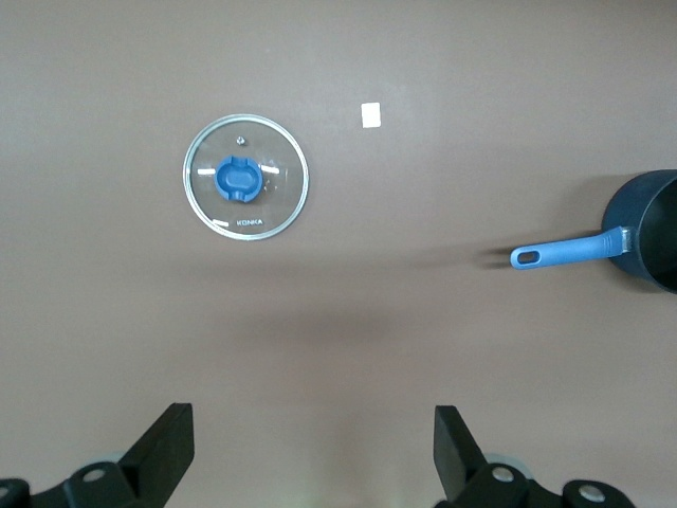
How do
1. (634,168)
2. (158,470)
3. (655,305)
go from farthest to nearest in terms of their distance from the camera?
(655,305), (634,168), (158,470)

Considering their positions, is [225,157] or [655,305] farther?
[655,305]

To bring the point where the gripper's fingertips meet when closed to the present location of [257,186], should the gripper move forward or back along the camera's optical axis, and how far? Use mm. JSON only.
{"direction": "forward", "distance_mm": 370}

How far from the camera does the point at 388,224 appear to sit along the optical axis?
0.596 m

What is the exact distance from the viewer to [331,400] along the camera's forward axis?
64.9 centimetres

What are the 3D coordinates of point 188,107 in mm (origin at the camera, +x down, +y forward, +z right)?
(-206, 557, -209)

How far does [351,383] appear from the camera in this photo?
644mm

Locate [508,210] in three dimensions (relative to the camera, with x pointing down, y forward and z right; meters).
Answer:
(-0.071, 0.596, 0.243)

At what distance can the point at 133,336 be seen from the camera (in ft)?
2.041

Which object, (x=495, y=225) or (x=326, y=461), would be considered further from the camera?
(x=326, y=461)

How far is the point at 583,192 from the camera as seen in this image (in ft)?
1.944

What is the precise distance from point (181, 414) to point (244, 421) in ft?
1.851

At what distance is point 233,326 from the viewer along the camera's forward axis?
622 millimetres

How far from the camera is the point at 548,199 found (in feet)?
1.948

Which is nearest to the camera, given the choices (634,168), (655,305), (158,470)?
(158,470)

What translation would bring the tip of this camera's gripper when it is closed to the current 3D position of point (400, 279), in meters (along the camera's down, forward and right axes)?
(-0.030, 0.449, 0.098)

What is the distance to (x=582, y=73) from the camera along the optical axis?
1.835ft

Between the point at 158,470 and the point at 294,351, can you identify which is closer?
the point at 158,470

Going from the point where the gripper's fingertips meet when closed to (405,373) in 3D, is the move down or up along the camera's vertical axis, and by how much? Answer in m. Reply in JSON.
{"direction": "down", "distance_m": 0.117}

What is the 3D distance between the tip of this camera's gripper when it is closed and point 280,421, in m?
0.536

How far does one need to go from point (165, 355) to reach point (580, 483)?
24.82 inches

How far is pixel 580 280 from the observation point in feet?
2.036

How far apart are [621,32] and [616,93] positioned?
0.255 ft

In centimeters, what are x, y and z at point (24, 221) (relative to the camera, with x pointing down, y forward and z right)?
(-5.3, 58.3, -45.5)

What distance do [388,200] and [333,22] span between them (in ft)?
0.811

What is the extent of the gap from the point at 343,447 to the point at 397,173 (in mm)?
443

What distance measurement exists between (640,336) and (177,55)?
80.1 cm
